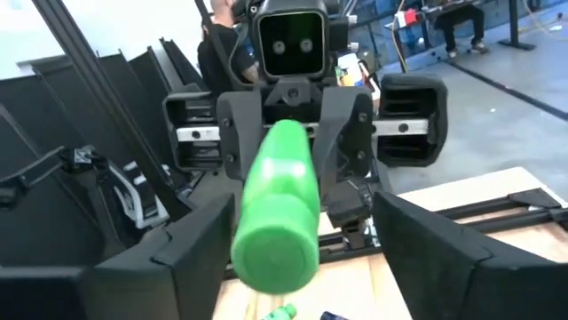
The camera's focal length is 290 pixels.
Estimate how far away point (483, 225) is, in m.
0.564
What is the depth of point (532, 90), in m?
2.695
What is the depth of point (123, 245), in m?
0.745
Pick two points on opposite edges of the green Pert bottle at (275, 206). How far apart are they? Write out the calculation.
Real span: about 2.3 cm
Endpoints: (241, 205), (319, 208)
Span in the image = sqrt((319 - 241)^2 + (208 - 205)^2) = 78 px
